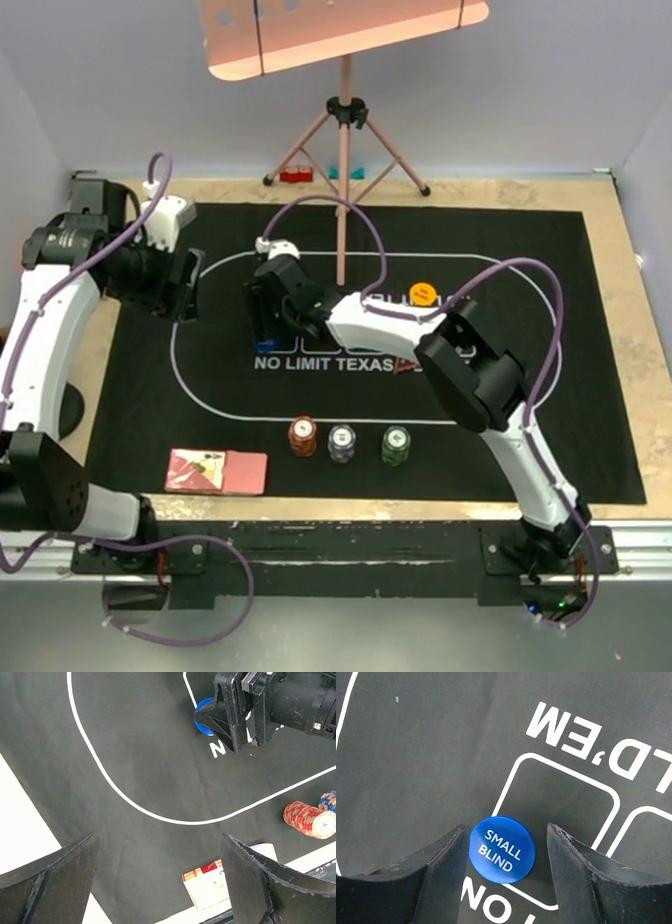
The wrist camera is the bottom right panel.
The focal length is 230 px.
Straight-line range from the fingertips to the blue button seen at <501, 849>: 0.5 in.
